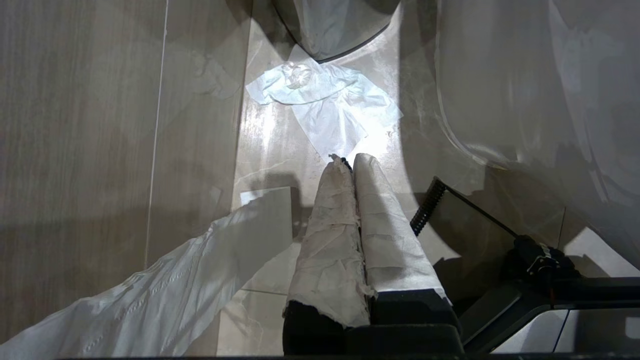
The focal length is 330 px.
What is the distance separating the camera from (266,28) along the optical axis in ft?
1.959

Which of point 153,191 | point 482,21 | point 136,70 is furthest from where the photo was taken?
point 482,21

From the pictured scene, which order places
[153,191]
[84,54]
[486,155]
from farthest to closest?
1. [486,155]
2. [153,191]
3. [84,54]

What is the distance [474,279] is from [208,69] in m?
0.581

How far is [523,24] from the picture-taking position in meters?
0.331

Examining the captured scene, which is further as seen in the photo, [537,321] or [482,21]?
[482,21]

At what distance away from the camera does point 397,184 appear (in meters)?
0.610

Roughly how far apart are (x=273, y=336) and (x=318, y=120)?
1.402 feet

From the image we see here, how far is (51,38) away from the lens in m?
0.204

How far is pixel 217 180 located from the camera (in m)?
0.523

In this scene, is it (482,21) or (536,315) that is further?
(482,21)

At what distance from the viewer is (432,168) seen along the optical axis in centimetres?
61.0

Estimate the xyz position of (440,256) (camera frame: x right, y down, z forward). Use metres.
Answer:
(0.224, 0.138, 0.618)

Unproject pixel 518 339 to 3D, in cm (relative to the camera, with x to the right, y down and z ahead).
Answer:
(21.9, 17.4, 36.3)

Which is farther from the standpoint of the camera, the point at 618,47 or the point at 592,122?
the point at 592,122

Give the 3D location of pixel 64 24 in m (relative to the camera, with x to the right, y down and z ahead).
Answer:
(-0.166, -0.103, 0.211)

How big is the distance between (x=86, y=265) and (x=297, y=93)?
43.2 cm

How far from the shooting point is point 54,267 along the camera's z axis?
0.225m

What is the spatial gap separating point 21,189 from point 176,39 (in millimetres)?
222

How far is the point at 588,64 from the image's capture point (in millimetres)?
224

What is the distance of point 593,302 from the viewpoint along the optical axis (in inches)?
14.43

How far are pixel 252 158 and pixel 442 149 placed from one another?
1.155ft

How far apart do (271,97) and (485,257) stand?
49.7 centimetres
